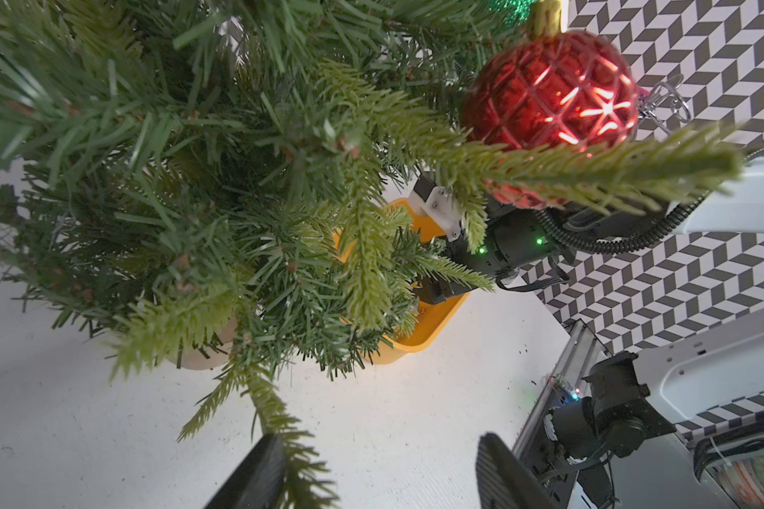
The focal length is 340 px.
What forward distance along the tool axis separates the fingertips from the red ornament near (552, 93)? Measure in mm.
Estimated 48mm.
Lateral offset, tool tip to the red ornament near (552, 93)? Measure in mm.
57mm right.
